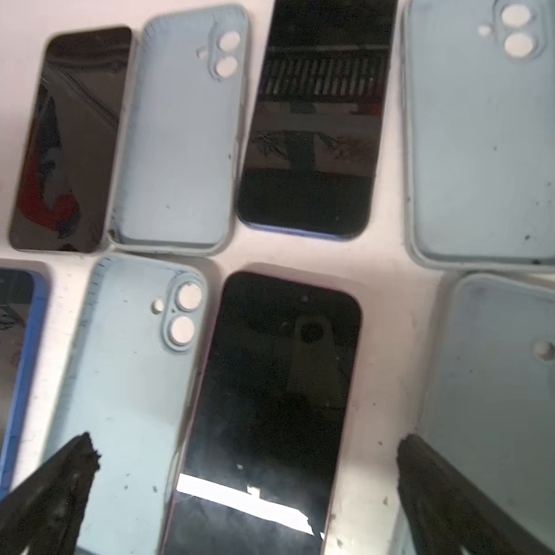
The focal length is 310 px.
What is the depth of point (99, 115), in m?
0.20
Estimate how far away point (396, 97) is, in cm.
17.6
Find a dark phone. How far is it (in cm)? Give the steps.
Location: (252, 496)
Endpoints: (195, 411), (340, 438)
Size in the image = √((340 − 195)² + (438 − 411)²) = 147 px
True size ≈ 6.9 cm
Distance = focal length × true size ÷ size in the image = 310 × 6.9 ÷ 147 = 14.6 cm
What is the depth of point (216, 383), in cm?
15.5
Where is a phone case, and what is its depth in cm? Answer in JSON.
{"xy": [498, 212], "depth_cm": 15.4}
